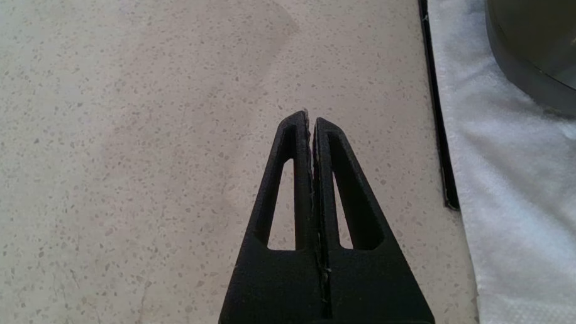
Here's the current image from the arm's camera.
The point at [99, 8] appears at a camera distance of 38.8 cm.
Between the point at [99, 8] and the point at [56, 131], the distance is 14.3 cm.
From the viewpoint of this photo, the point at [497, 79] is 36.6 cm away.
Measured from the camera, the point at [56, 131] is 32.1 cm away.
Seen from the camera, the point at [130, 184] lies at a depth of 30.5 cm.
